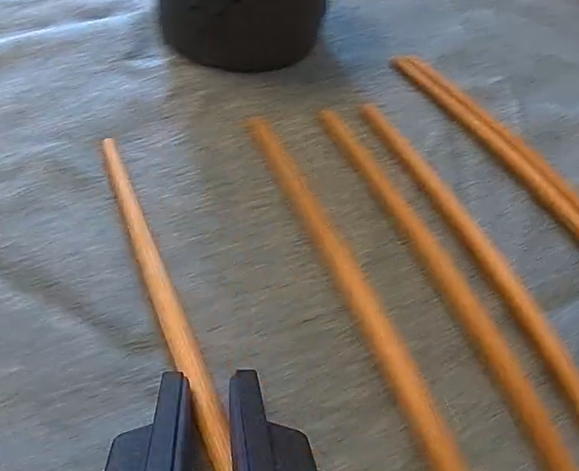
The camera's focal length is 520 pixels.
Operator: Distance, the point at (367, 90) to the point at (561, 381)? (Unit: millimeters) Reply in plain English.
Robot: I get 135 mm.
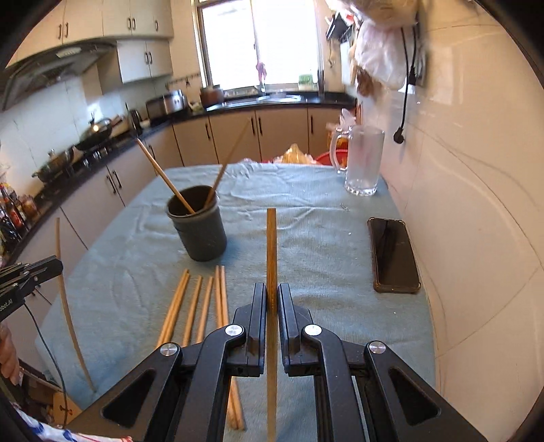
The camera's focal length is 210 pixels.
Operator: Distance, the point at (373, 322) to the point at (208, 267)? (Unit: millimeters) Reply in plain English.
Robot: I get 261 mm.
